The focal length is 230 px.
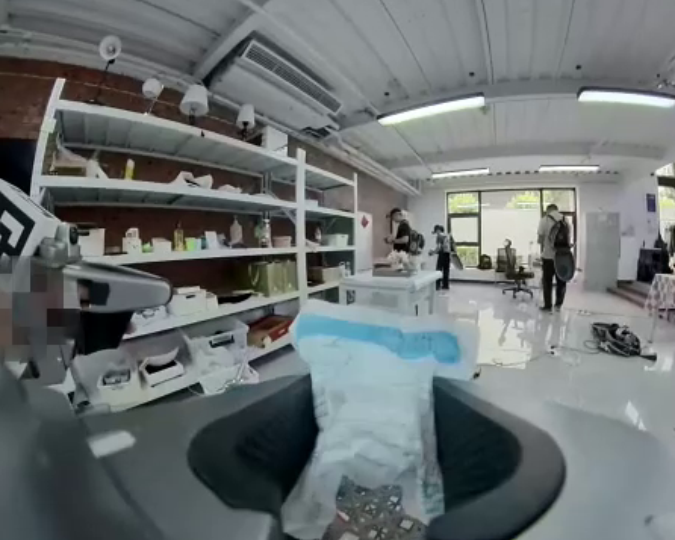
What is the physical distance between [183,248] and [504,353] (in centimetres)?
278.8

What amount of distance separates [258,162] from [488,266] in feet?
16.942

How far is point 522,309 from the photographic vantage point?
2780mm

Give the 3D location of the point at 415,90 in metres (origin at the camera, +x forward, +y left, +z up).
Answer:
(2.127, -0.838, 2.120)

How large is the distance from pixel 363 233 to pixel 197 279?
84.60 inches

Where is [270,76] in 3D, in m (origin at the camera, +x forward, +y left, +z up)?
(1.696, 0.678, 1.743)

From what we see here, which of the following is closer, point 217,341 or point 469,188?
point 217,341

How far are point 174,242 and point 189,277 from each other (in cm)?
64.8

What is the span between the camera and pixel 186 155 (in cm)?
172.0

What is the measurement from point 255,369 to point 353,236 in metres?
1.977

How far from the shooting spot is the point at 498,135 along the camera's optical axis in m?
2.756

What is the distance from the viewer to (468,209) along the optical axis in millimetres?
4711

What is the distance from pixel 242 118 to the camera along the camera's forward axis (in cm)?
165.5

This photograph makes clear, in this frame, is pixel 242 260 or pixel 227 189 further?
pixel 242 260

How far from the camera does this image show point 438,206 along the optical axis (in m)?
5.054

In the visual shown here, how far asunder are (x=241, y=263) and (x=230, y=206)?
540 mm

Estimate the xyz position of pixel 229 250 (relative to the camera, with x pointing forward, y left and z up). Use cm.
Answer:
(166.5, 81.3, 14.3)

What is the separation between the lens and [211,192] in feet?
4.934

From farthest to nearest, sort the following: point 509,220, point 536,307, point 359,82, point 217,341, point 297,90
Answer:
point 509,220, point 536,307, point 359,82, point 297,90, point 217,341

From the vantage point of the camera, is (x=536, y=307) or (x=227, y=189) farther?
(x=536, y=307)

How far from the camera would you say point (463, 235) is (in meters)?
4.872

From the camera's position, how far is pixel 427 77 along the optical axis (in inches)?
74.02

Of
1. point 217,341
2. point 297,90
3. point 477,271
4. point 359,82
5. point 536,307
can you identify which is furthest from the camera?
point 477,271
